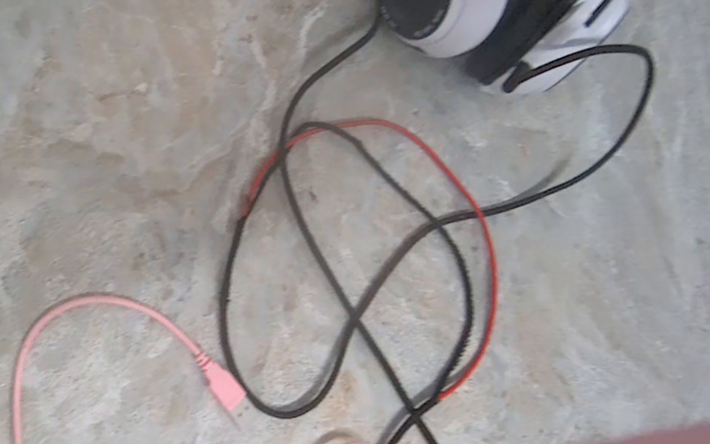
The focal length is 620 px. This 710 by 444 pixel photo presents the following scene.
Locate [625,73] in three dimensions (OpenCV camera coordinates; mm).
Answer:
(203, -108, 583)

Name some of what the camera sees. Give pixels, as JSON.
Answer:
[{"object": "long black cable", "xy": [342, 271]}, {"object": "thin red wire", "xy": [491, 252]}]

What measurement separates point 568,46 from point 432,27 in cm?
8.1

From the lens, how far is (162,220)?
363 mm

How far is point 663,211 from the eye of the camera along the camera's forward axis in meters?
0.566

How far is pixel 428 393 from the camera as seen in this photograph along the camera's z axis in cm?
42.7

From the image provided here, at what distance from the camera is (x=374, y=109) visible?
45.8 centimetres

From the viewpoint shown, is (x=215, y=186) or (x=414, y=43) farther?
(x=414, y=43)

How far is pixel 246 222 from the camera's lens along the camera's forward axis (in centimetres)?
39.0

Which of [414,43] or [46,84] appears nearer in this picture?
[46,84]

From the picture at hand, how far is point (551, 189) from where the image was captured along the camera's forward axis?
19.85 inches

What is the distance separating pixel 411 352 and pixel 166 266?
0.172 metres

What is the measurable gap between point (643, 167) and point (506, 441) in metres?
0.243

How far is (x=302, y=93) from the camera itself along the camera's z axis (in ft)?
1.377

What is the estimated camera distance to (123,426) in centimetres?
32.4

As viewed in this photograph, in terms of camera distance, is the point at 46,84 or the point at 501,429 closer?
the point at 46,84

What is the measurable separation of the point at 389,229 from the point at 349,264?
0.128ft

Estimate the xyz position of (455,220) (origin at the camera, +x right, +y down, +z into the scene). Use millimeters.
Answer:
(63, 1, 469)
